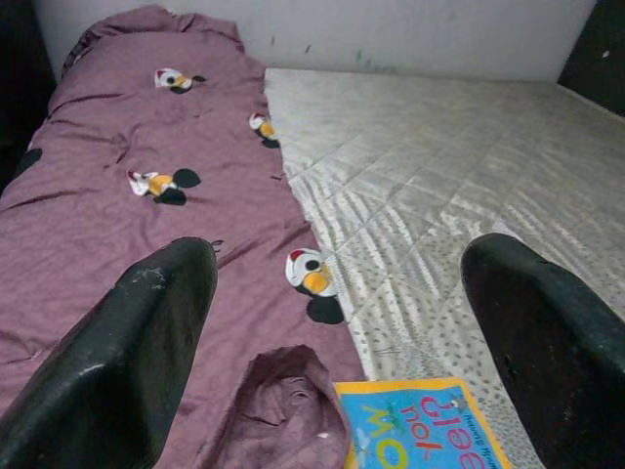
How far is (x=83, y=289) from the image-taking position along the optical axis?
50.2 cm

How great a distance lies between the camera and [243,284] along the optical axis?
0.536 metres

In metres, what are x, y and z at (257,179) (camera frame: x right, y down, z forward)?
(-0.106, -0.103, 0.743)

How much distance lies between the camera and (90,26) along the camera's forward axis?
1118 mm

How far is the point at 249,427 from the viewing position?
1.222ft

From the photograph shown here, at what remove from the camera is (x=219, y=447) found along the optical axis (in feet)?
1.096

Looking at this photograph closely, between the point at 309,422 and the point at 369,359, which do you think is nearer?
the point at 309,422

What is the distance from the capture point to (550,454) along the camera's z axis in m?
0.068

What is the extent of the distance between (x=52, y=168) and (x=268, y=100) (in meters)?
0.574

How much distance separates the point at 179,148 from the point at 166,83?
312mm

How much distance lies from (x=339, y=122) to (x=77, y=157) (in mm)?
603

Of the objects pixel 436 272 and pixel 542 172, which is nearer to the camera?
pixel 436 272

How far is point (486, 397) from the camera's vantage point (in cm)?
47.4

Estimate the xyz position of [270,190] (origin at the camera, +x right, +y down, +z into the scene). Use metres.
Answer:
(-0.079, -0.080, 0.717)

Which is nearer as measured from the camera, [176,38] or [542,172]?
[542,172]

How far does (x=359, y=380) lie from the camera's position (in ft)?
1.505

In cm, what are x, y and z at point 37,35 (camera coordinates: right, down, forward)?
(-76.7, -55.3, 110.9)

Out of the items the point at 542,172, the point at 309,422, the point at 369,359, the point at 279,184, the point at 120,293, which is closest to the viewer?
the point at 120,293

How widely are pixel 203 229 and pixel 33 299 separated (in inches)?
9.13

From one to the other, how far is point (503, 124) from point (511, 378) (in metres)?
1.266

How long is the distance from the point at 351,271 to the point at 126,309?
0.558m

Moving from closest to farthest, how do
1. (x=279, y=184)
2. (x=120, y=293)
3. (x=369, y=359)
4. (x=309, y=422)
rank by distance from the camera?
1. (x=120, y=293)
2. (x=309, y=422)
3. (x=369, y=359)
4. (x=279, y=184)

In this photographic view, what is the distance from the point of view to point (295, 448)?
0.336 meters
